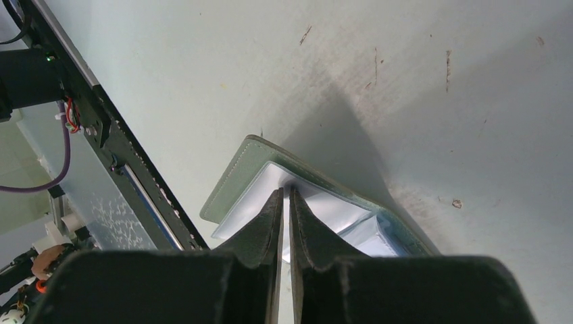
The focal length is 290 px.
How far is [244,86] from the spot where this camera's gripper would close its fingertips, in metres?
0.076

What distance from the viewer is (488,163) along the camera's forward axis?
0.114 m

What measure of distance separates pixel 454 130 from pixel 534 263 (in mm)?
63

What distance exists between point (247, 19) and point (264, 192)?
0.096 metres

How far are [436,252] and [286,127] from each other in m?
0.103

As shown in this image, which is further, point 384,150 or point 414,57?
point 384,150

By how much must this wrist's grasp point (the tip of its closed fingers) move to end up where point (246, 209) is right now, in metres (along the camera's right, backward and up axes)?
(-0.022, -0.009, -0.009)

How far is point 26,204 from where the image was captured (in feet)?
5.661

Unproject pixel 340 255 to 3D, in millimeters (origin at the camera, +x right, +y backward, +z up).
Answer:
(13, -71, -23)

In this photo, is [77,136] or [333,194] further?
[77,136]

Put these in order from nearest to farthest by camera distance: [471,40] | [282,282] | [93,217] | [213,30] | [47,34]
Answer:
[471,40], [213,30], [282,282], [47,34], [93,217]

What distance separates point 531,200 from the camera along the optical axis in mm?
109

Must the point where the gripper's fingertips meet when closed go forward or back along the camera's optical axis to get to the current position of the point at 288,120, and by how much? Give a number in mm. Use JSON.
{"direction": "forward", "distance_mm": 20}

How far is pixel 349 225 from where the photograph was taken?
15.5 centimetres

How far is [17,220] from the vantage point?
167.6 centimetres

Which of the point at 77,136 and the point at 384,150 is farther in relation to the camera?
the point at 77,136

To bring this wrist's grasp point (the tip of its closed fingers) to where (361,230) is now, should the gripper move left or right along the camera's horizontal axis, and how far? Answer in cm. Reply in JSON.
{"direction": "right", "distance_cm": 3.9}

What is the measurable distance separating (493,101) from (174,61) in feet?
0.666

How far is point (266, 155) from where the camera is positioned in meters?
0.134

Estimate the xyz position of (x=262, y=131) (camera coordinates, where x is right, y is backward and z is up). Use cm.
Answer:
(-1.7, -18.7, 2.0)

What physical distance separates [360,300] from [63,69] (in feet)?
1.421

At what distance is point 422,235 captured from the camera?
0.473 feet

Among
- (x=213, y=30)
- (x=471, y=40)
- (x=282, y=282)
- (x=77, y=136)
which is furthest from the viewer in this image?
(x=77, y=136)

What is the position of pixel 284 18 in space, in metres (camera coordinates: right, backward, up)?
(-0.002, -0.145, 0.072)

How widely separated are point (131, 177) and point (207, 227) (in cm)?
14.8

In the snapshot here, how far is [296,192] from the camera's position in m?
0.134

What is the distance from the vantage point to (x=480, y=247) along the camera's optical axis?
0.128 metres
